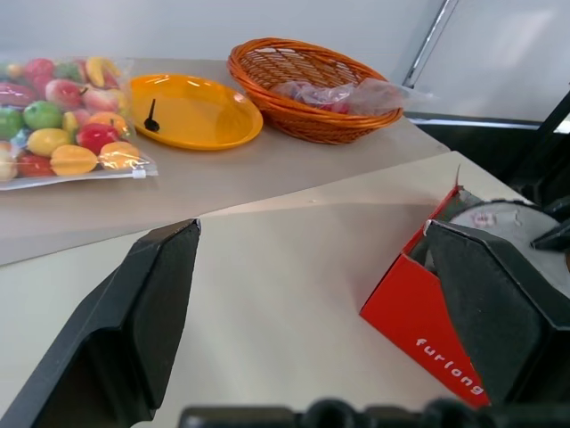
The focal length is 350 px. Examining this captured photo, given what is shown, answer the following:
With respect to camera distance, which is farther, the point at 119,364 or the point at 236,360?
the point at 236,360

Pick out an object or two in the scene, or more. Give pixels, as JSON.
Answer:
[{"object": "shoebox", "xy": [419, 313]}]

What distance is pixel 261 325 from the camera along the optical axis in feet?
0.820

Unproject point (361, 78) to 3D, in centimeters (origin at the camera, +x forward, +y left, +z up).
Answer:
(60.9, -13.2, 23.5)

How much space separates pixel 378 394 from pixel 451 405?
0.672ft

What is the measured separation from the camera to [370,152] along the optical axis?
52.2cm

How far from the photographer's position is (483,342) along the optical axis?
76 millimetres

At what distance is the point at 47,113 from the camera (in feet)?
1.046

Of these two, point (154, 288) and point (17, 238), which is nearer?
point (154, 288)

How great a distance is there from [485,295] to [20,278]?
0.899 ft

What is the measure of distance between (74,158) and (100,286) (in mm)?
290

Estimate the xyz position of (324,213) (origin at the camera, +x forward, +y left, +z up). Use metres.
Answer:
(0.374, -0.042, 0.001)

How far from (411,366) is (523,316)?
21.4cm

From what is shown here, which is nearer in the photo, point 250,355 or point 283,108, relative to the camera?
point 250,355

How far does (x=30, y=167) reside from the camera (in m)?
0.300

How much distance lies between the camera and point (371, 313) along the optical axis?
0.891ft

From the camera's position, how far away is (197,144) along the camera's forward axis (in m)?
0.397

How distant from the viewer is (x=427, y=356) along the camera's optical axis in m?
0.250
